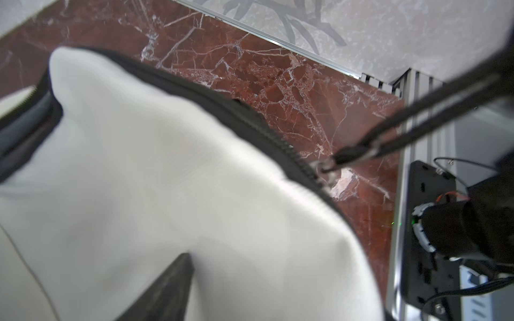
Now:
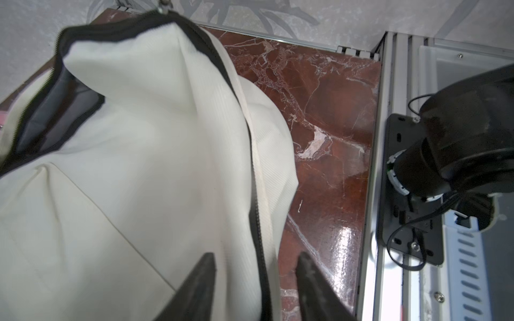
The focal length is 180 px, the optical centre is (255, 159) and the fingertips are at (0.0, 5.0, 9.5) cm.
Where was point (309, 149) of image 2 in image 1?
[336, 188]
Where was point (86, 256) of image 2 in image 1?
out of view
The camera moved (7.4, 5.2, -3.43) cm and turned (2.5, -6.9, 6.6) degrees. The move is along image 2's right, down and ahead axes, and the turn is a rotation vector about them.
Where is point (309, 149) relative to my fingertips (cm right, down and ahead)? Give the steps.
Match in image 1: (336, 188)
Lens distortion: small
Without the rotation = (336, 188) rotated by (-2.5, 6.9, -6.6) degrees = (368, 187)
Parallax in x = 368 - 309 = 59 px
Pixels from centre = 368 - 255 = 113 px
Depth = (focal length * move right - pixels from centre * move ahead) / parallax = (180 * 7.4 - 113 * (-3.43)) / 59 = (1332 - (-387.59)) / 59 = 1719.59 / 59 = 29.1 cm
Right of the camera = (x - centre x) * depth / focal length = (309 - 255) * 29.1 / 180 = 8.7 cm
Down from the camera = (y - centre y) * depth / focal length = (149 - 159) * 29.1 / 180 = -1.6 cm
From the fingertips = (right, down, depth) - fingertips = (8.7, -1.6, 29.1) - (0.0, 5.0, 9.5) = (8.7, -6.6, 19.6) cm
Is that point where the fingertips would close? no
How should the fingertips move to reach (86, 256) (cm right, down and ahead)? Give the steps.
Match in image 1: out of view, so can't triangulate
Depth by eye: about 14.8 cm
Right of the camera: about -14.0 cm
Down from the camera: about 7.5 cm
From the fingertips = (right, down, depth) - fingertips = (-14.0, 7.5, 14.8) - (0.0, 5.0, 9.5) = (-14.0, 2.5, 5.3) cm
Is that point where the fingertips would close? no
